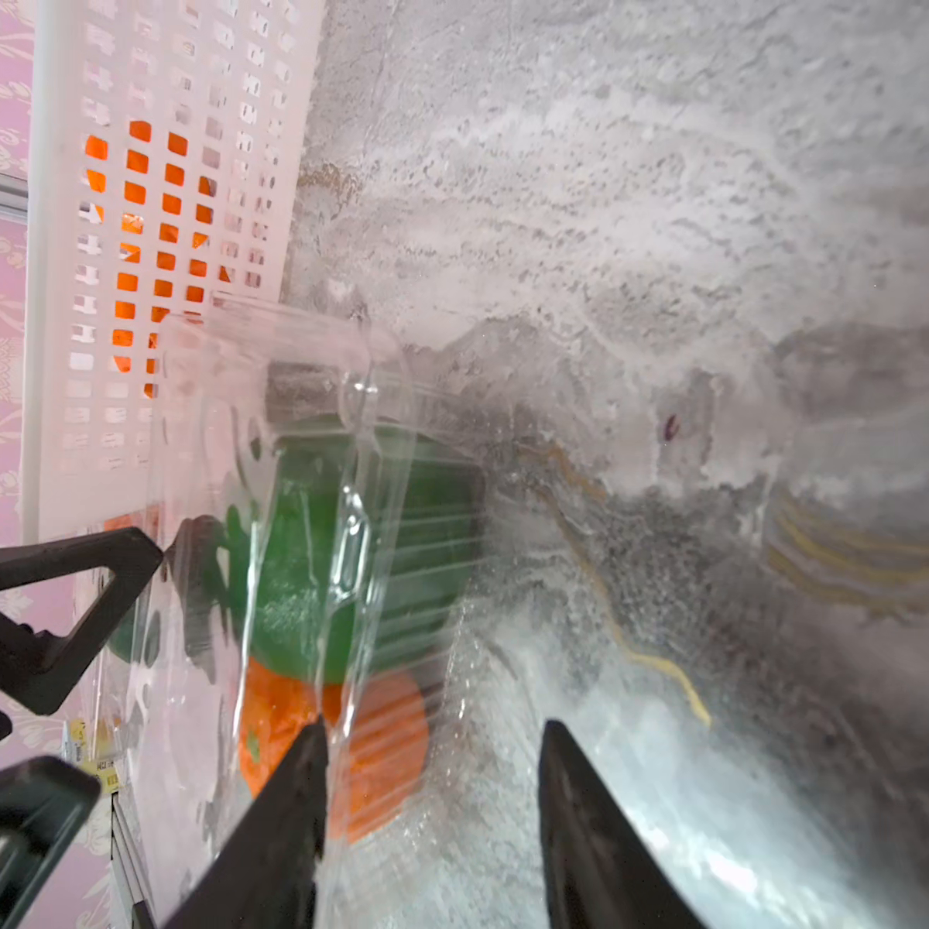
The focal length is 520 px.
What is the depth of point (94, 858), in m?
0.682
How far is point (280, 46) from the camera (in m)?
0.230
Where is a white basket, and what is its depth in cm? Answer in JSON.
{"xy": [169, 88], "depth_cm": 19.6}
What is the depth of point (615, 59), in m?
0.124
